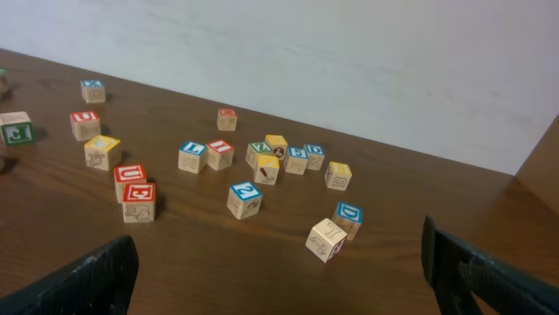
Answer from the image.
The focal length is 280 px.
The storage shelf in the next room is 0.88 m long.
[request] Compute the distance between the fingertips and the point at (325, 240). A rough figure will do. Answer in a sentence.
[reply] The point at (325, 240) is located 9 in from the end effector's fingertips.
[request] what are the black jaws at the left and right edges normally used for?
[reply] Gripping and picking things up.
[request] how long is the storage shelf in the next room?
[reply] 0.88 m
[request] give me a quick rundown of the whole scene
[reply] Lots of small cube-shaped blocks with coloured edges and printed faces are scattered over a dark brown surface, mostly towards the left and middle. A plain pale wall is behind them. Black gripper jaws stick in from the lower left and lower right.
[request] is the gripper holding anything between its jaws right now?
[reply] No, it's empty.
